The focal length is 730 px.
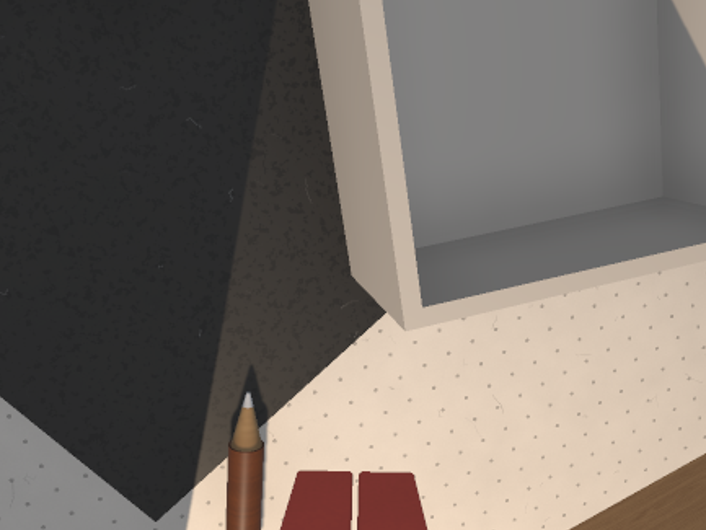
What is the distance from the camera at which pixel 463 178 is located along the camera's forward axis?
1.121ft

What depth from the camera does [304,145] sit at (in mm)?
324

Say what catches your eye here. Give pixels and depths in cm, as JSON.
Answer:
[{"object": "marker", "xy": [245, 491], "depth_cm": 33.7}, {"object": "bin", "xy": [555, 77], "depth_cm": 34.1}]

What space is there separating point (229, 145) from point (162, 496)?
0.167m

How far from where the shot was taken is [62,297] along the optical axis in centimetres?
31.5

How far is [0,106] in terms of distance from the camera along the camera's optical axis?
0.293m

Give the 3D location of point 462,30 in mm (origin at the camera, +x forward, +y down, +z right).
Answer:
(325, -105, 49)

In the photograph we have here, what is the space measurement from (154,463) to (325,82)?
19.0cm

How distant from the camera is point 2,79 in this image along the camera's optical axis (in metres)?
0.291

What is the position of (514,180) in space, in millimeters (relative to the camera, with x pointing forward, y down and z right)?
(348, -41, 77)

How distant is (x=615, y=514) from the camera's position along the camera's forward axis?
1372mm

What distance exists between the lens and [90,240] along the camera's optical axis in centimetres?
31.2

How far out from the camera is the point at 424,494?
382 millimetres
